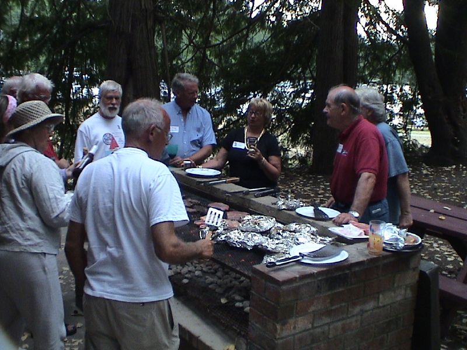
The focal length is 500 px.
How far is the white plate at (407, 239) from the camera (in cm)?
258.8
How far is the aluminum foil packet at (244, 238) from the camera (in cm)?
285.5
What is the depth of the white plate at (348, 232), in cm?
277.7
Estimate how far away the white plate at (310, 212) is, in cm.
317.4
